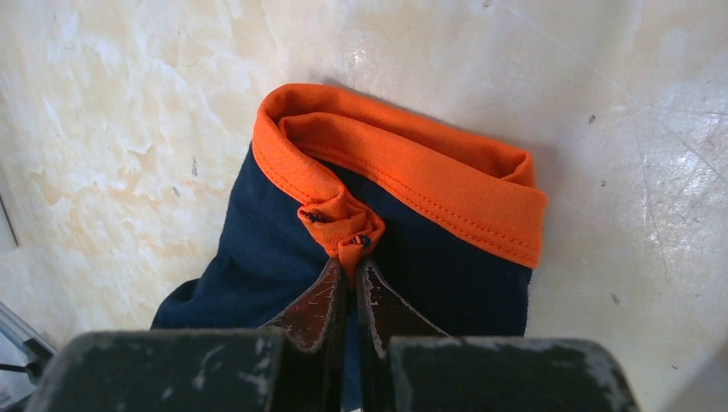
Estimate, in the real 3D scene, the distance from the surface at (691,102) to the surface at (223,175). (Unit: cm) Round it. About 17 cm apart.
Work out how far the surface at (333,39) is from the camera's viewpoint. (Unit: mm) 125 mm.
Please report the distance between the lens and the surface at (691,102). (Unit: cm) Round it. Depth: 9 cm.
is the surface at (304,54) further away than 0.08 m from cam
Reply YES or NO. YES.
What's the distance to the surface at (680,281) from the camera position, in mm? Close to 100 mm.
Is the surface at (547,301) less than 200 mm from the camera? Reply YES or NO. YES.
